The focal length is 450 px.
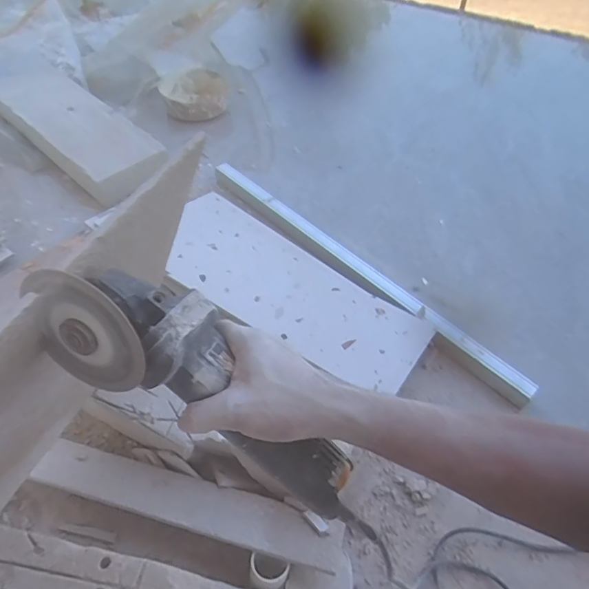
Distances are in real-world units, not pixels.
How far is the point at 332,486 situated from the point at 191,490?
1.051 ft

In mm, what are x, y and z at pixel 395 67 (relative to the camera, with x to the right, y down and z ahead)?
(357, -798, 1576)

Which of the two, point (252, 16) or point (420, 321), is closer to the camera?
point (420, 321)

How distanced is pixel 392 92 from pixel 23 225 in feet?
3.989

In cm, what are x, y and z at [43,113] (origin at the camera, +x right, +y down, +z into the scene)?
(-65.6, -47.3, 117.2)

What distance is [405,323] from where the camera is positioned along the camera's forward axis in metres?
0.787

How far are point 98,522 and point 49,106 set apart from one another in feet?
3.501

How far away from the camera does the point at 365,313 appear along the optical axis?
2.617ft

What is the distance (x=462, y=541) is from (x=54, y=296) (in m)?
0.595

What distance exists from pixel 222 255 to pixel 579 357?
707 millimetres

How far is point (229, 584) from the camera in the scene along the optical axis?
21.17 inches

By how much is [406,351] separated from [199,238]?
1.583ft

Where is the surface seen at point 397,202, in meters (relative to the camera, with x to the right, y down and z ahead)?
(0.241, -0.215, 1.051)

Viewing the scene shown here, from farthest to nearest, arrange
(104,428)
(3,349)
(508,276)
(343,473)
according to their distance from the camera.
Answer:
(508,276) > (104,428) > (343,473) > (3,349)

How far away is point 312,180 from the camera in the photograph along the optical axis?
3.647ft

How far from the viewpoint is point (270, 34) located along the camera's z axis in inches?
72.18

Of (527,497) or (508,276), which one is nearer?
(527,497)

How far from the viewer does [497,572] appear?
1.900ft

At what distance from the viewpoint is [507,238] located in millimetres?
1022

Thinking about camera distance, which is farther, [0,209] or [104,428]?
[0,209]

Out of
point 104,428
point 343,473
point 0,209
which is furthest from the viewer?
point 0,209

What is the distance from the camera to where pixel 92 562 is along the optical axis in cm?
50.5

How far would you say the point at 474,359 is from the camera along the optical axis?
77.4 cm
